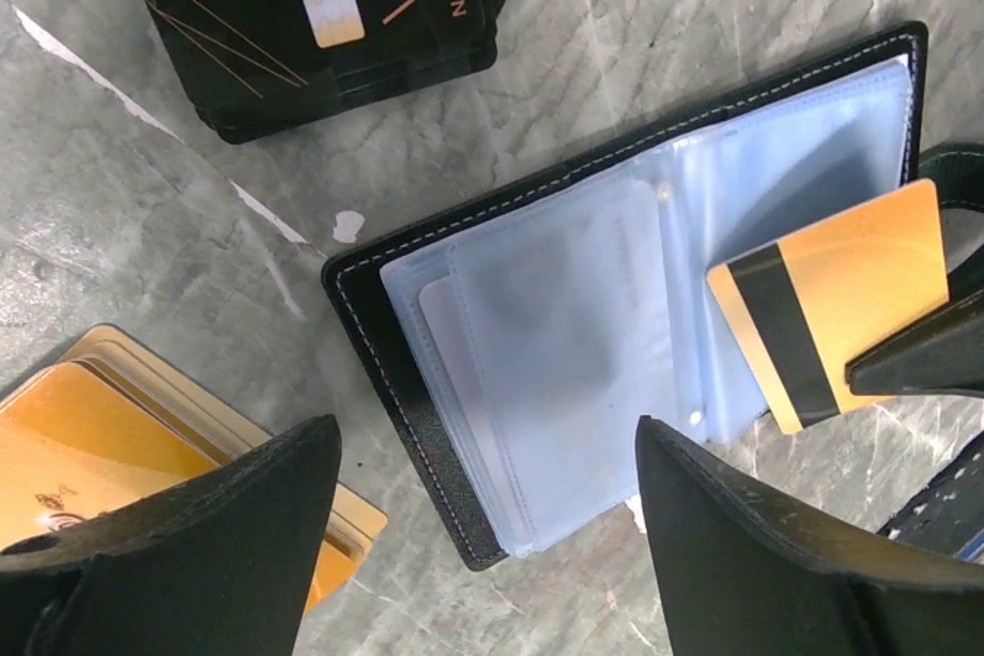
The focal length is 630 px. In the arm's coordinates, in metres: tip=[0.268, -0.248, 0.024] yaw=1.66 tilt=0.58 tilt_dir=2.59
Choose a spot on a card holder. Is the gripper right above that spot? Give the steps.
Card holder: at (530, 313)
Going straight down, the gripper lands at: (475, 415)
Gap right in the picture: about 0.014 m
Gap up in the picture: about 0.025 m
Picture right, in the arm's axes = (cos(yaw), sin(yaw)) = (cos(1.66), sin(1.66)) = (-0.089, 0.996)
Picture up, in the arm's axes = (-sin(yaw), cos(yaw)) = (-0.996, -0.089)
Move = gap right * picture right + gap up * picture up = 0.014 * (-0.089, 0.996) + 0.025 * (-0.996, -0.089) = (-0.026, 0.012) m
Target = tip + move = (0.268, -0.248) + (-0.026, 0.012) = (0.242, -0.236) m
Distance to move = sqrt((-0.026)^2 + 0.012^2) = 0.029 m
Lined up (within 0.02 m)? 0.029 >= 0.02, so no
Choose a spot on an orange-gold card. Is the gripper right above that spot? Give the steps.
Orange-gold card: at (844, 281)
Going straight down, the gripper lands at: (475, 415)
Gap right in the picture: about 0.099 m
Gap up in the picture: about 0.027 m
Picture right, in the arm's axes = (cos(yaw), sin(yaw)) = (cos(1.66), sin(1.66)) = (-0.089, 0.996)
Picture up, in the arm's axes = (-sin(yaw), cos(yaw)) = (-0.996, -0.089)
Move = gap right * picture right + gap up * picture up = 0.099 * (-0.089, 0.996) + 0.027 * (-0.996, -0.089) = (-0.036, 0.096) m
Target = tip + move = (0.268, -0.248) + (-0.036, 0.096) = (0.232, -0.152) m
Distance to move = sqrt((-0.036)^2 + 0.096^2) = 0.103 m
Lined up (within 0.02 m)? 0.103 >= 0.02, so no
